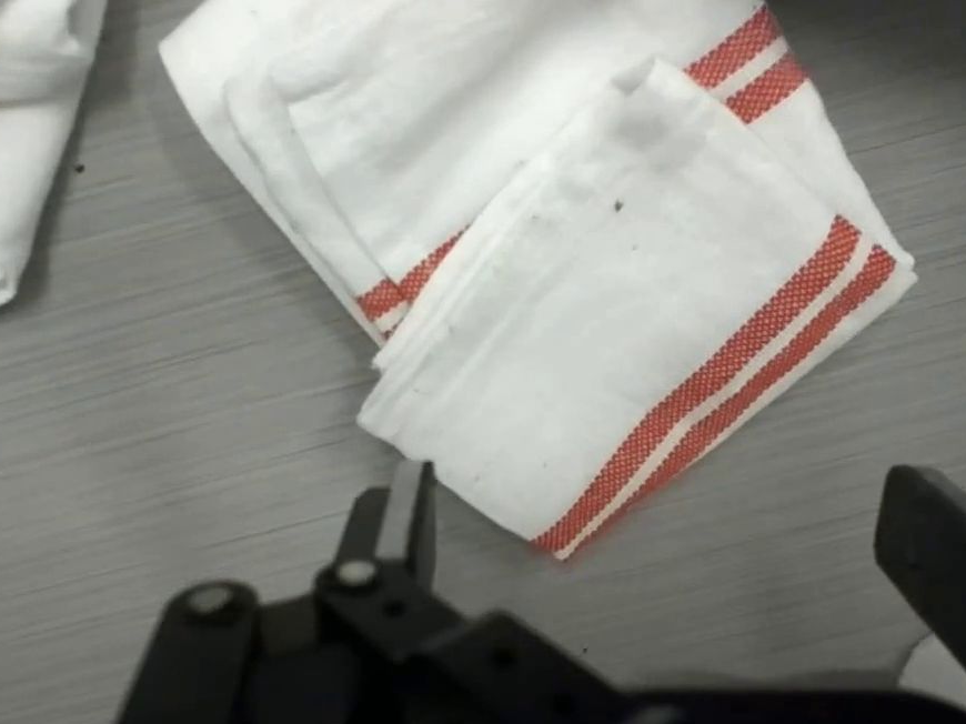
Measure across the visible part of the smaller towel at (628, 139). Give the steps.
True span: about 15.1 cm
Opposite edges: (342, 304), (787, 49)
Span in the image = sqrt((787 - 342)^2 + (304 - 49)^2) = 513 px
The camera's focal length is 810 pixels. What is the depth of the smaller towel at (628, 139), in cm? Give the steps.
Depth = focal length * true span / span in the image = 810 * 15.1 / 513 = 23.8 cm
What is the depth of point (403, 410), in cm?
25.9
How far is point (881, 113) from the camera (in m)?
0.25
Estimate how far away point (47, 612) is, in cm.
29.7
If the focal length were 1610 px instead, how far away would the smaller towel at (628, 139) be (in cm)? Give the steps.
Depth = focal length * true span / span in the image = 1610 * 15.1 / 513 = 47.4 cm
